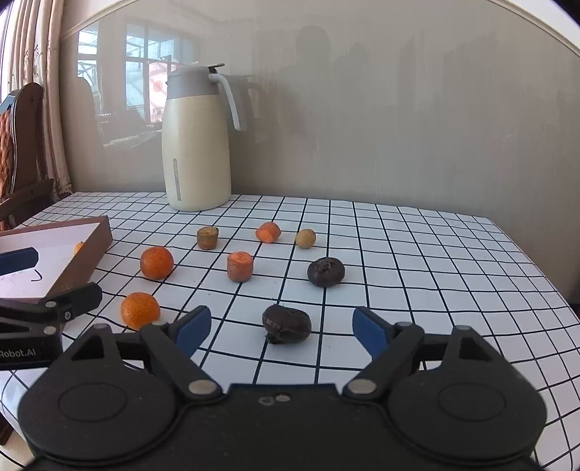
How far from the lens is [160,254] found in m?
0.297

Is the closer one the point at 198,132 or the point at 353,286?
the point at 353,286

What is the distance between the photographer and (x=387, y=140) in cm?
49.3

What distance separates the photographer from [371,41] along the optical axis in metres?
0.400

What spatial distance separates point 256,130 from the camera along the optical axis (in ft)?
1.747

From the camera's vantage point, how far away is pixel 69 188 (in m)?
0.667

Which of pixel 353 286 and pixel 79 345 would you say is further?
pixel 353 286

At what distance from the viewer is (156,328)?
0.085m

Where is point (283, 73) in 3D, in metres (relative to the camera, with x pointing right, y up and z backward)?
(-0.001, 0.350, -0.466)

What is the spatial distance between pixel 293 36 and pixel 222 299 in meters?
0.508

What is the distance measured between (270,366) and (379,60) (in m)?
0.548

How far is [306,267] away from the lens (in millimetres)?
333

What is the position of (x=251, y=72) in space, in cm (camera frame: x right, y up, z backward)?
(-6.8, 36.0, -47.4)

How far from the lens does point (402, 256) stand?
0.358 metres

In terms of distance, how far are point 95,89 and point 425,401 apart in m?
0.880

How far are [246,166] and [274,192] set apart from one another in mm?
86

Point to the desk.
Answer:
(435, 261)

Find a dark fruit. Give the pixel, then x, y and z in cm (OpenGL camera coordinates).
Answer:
(286, 324), at (0.2, -6.3, -21.3)

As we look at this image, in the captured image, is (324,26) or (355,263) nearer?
(355,263)
